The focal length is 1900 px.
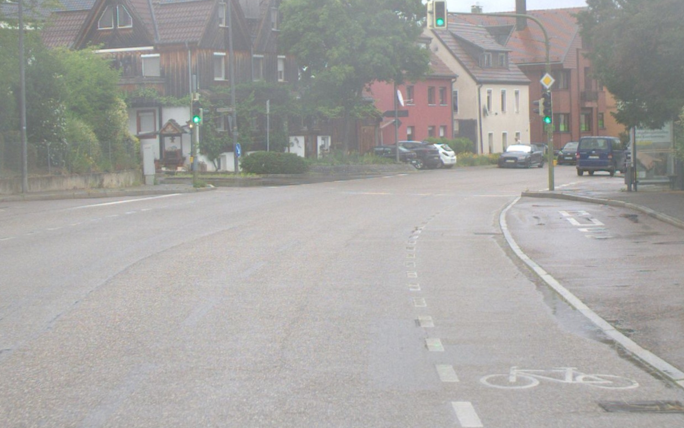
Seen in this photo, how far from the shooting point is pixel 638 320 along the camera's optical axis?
17229 millimetres

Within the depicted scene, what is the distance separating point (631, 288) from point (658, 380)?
294 inches

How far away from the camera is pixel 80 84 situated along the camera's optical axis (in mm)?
58211

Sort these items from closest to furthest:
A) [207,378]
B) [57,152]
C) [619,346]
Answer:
1. [207,378]
2. [619,346]
3. [57,152]

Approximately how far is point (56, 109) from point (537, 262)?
113 feet

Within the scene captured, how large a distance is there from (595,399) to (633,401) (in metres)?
0.24

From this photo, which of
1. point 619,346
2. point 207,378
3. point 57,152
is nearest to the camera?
point 207,378

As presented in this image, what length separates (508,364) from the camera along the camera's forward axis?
13.8m

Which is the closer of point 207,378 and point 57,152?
point 207,378

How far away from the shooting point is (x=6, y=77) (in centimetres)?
5147

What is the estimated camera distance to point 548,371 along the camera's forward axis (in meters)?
13.4

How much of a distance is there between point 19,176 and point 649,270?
106ft

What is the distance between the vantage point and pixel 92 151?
195 feet

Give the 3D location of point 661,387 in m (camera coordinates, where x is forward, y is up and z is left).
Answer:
(12.59, -1.13, -2.10)

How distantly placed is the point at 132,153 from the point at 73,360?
5153 cm

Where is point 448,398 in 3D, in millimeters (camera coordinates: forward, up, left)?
(11901, -1143, -664)

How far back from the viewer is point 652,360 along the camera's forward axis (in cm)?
1411

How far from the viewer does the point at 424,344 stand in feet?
49.9

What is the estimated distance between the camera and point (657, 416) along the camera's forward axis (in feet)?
36.7

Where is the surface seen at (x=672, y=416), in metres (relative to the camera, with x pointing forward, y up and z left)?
(11.21, -1.18, -1.93)

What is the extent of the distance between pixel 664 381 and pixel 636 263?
447 inches
